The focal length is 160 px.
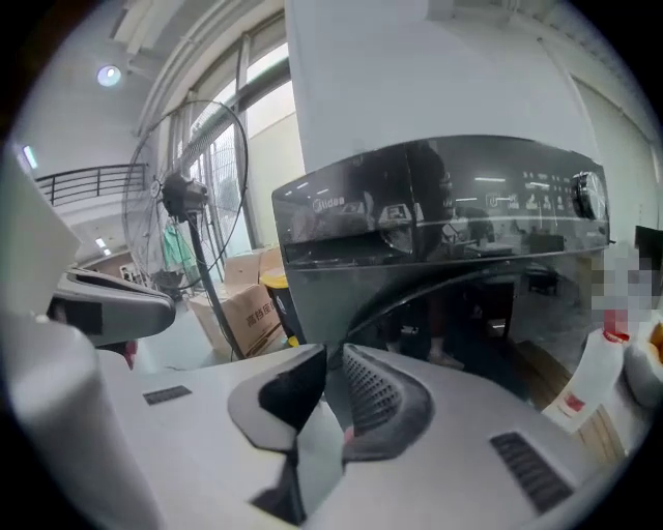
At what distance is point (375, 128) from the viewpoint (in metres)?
0.77

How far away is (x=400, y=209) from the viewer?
166mm

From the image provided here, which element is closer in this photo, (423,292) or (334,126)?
(423,292)

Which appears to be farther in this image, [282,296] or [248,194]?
[248,194]

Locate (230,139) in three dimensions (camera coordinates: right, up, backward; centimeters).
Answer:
(-137.4, 163.8, -148.3)

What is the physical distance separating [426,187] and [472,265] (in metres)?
0.10

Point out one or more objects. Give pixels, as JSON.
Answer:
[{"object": "round door", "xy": [455, 300]}]

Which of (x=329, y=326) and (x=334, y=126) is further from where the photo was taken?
(x=334, y=126)

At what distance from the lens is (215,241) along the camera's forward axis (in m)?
2.03

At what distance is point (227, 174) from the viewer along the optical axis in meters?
1.63

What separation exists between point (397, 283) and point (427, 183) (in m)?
0.12

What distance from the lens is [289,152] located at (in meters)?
1.31

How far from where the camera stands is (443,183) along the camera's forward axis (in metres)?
0.14

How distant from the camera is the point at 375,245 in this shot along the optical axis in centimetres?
18.9

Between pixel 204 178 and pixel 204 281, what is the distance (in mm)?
2286

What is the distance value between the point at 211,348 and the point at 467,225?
181.4cm

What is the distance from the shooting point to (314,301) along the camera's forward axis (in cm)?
25.8

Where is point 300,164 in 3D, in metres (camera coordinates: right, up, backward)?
(-0.330, 0.948, -1.308)
